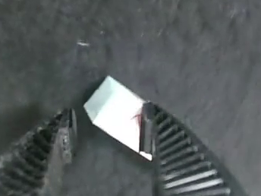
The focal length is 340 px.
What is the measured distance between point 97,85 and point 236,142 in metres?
0.083

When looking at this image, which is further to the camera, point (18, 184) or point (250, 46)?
point (250, 46)

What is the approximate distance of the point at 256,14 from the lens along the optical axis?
6.12 inches

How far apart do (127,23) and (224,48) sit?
0.159ft

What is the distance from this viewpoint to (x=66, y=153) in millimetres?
120

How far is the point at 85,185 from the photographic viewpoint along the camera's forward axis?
15.7 cm

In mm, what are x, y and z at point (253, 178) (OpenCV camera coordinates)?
(66, 43, 195)

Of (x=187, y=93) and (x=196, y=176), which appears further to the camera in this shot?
(x=187, y=93)

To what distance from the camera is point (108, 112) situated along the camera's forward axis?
0.126m

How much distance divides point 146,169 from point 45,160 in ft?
0.241

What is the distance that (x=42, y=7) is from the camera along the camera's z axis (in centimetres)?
12.0

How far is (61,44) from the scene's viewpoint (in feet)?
0.420

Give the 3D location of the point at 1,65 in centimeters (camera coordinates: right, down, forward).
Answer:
(-4.7, -1.2, 12.3)

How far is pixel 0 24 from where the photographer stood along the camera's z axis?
11.7 centimetres

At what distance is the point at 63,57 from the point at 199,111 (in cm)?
7.1

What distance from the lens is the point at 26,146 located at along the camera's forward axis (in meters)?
0.107

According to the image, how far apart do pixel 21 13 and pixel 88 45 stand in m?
0.028

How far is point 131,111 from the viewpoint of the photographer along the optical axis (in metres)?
0.129

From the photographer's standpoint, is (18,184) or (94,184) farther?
(94,184)

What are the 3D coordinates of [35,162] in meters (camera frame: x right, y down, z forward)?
(-0.028, 0.019, 0.101)
